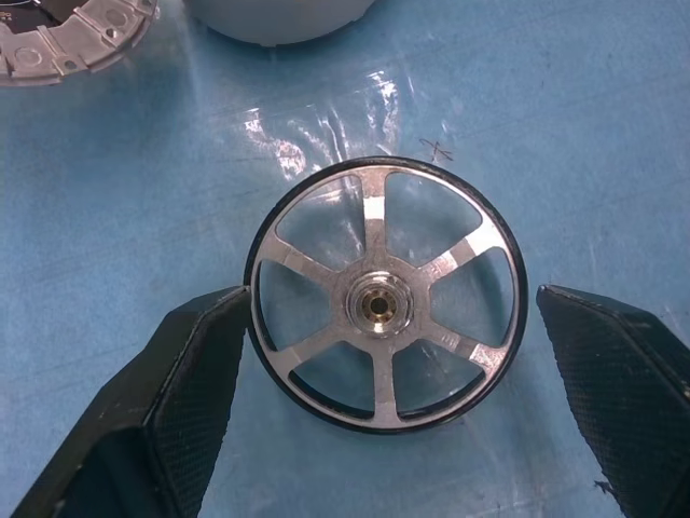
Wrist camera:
<question>Distance of the point at x=135, y=26 from the lens?</question>
<answer>12.6 centimetres</answer>
<question>Distance of the spoked rotor near x=384, y=297 from the lens?</question>
<answer>11.4 centimetres</answer>
<question>Distance of the point at x=594, y=242 from the lens?</question>
<answer>14.4 centimetres</answer>
<question>Distance of the point at x=232, y=24 from the lens?</question>
<answer>14.4 centimetres</answer>
<question>Distance of the point at x=302, y=359 from the lens?</question>
<answer>11.8 centimetres</answer>
<question>Distance of the point at x=640, y=207 from the lens?</question>
<answer>14.5 centimetres</answer>
<question>Depth estimate for the point at x=631, y=191, please.</question>
<answer>14.6 centimetres</answer>
<question>How far apart are the point at x=594, y=242 and the spoked rotor near x=384, y=297 in real space, point to point?</question>
<answer>8.1 centimetres</answer>
